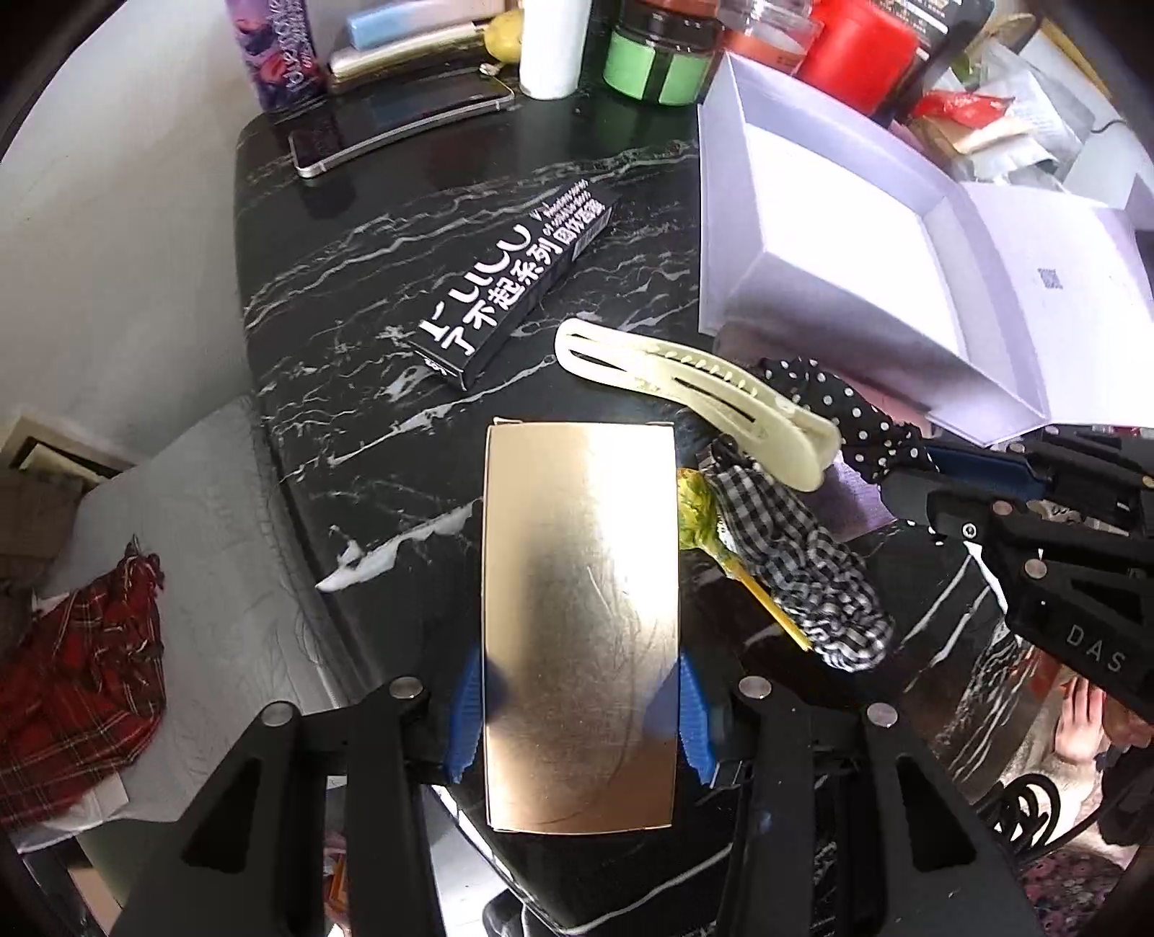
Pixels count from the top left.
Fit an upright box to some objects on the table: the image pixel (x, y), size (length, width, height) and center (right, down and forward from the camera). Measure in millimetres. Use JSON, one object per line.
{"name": "black gingham scrunchie", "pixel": [823, 585], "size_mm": [94, 30, 44], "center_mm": [72, 32, 141]}

